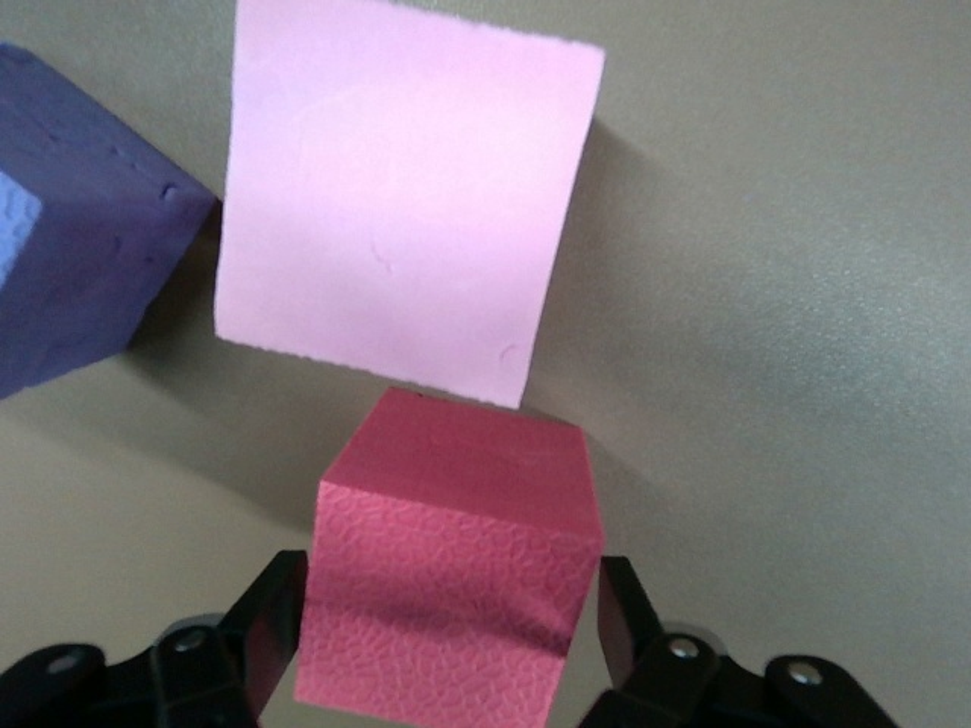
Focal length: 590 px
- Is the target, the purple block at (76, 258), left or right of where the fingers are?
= left
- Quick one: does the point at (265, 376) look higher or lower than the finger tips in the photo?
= higher
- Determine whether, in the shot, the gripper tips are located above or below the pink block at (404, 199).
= below
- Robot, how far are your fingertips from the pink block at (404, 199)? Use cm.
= 11.1
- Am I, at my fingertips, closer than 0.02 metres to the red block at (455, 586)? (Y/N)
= N
